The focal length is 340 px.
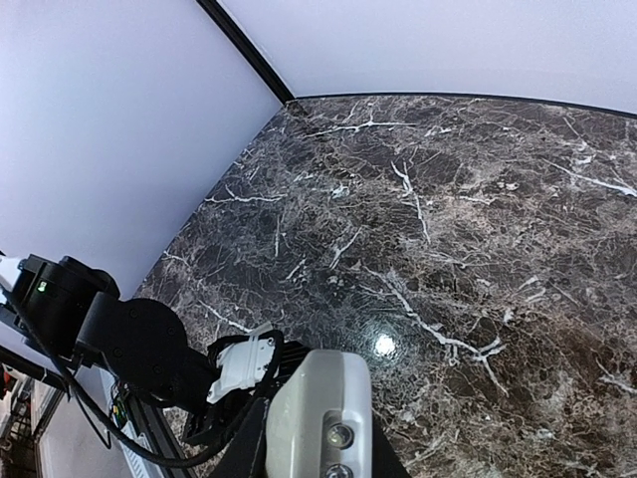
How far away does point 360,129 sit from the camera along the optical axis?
60.0 centimetres

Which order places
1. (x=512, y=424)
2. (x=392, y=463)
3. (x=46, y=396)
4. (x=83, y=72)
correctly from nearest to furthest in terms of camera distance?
(x=392, y=463) < (x=512, y=424) < (x=83, y=72) < (x=46, y=396)

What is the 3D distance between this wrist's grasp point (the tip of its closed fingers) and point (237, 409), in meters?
0.192

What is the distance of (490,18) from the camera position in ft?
1.214

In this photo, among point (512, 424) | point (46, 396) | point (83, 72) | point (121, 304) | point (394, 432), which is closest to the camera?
point (121, 304)

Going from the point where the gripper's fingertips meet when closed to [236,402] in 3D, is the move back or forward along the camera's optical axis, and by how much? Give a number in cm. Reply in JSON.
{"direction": "forward", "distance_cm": 16.3}

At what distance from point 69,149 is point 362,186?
24.75 inches

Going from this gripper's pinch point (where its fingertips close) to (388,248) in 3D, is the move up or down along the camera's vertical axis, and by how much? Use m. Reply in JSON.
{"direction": "up", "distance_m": 0.041}

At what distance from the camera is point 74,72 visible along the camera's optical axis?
1.841 feet

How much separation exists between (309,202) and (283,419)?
1.672 feet

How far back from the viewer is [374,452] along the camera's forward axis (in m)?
0.068

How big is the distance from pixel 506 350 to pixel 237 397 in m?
0.245

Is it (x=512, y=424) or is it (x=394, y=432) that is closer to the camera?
(x=512, y=424)

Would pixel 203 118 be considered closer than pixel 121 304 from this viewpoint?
No

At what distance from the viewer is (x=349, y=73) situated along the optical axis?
68.1 centimetres

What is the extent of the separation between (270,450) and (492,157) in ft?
1.467

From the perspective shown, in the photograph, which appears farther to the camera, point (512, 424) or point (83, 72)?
point (83, 72)

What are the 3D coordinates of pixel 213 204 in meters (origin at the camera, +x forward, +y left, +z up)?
(0.757, 0.218, 0.080)

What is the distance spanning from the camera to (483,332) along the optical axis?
0.295 meters

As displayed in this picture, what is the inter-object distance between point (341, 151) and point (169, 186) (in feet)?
1.441

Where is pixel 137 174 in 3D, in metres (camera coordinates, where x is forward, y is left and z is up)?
(0.723, 0.402, 0.152)

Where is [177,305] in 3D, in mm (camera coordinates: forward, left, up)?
(615, 252, -125)

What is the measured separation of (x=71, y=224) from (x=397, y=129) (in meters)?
0.717

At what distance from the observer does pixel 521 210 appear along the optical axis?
1.110 ft

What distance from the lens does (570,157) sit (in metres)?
0.328

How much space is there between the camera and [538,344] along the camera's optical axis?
25.5 cm

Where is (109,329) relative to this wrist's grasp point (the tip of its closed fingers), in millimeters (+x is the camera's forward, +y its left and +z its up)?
(84, 121, -2)
